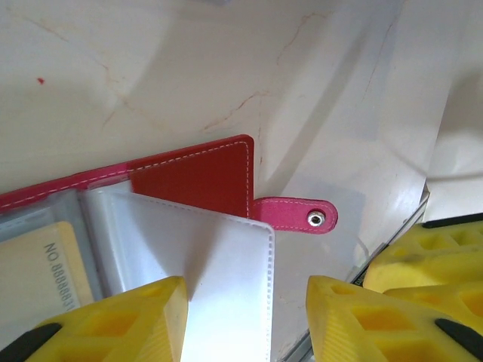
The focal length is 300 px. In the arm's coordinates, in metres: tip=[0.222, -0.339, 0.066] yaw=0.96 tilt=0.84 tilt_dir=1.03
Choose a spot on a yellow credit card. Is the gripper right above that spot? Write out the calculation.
Yellow credit card: pixel (41, 268)
Where the gripper would land: (246, 290)
Offset right in the image ≈ -0.043 m
Offset up in the image ≈ 0.015 m
Image right, in the arm's axes = (cos(yaw), sin(yaw)) = (cos(0.96), sin(0.96)) = (0.574, 0.819)
Image up, in the arm's axes = (-sin(yaw), cos(yaw)) = (-0.819, 0.574)
Move = offset right × image right + offset up × image up = -0.043 × (0.574, 0.819) + 0.015 × (-0.819, 0.574) = (-0.037, -0.027) m
Target = tip + move = (0.222, -0.339) + (-0.037, -0.027) = (0.185, -0.366) m
Distance to move = √((-0.037)² + (-0.027)²) = 0.046 m
Lined up (within 0.02 m)? 0.046 ≥ 0.02, so no
